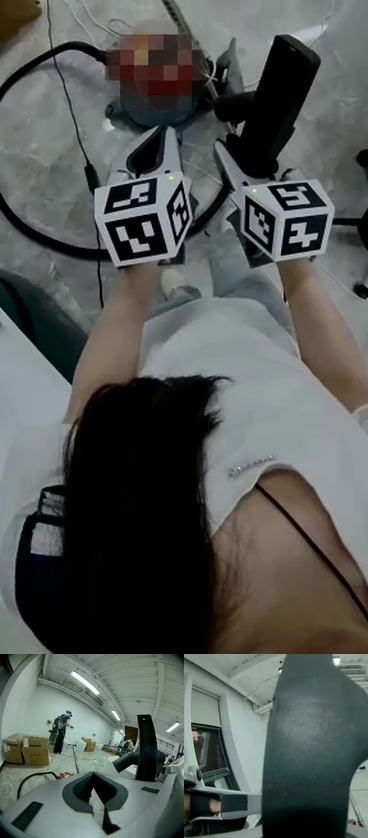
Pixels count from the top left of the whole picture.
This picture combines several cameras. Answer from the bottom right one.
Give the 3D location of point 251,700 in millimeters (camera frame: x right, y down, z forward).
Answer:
(-659, -1173, 2623)

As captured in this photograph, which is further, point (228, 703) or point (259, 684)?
point (259, 684)

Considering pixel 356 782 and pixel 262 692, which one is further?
pixel 262 692

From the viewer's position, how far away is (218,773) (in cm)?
159.4

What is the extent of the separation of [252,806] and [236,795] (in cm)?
2.5

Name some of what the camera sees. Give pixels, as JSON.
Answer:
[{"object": "nozzle", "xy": [313, 751]}]

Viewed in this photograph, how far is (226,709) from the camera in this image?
6.266 feet

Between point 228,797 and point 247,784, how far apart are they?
178.1 centimetres

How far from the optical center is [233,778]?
1.787 m

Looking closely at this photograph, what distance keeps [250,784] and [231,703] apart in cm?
161.4

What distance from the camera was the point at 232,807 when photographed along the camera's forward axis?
97 mm

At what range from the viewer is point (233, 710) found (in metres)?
2.056

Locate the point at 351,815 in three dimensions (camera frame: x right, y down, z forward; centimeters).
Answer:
(92.2, 88.5, 80.0)

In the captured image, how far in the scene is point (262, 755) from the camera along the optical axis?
97.13 inches

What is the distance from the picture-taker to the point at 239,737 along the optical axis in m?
1.984

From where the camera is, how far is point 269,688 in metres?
2.570

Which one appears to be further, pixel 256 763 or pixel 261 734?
pixel 261 734

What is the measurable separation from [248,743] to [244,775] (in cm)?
69.0
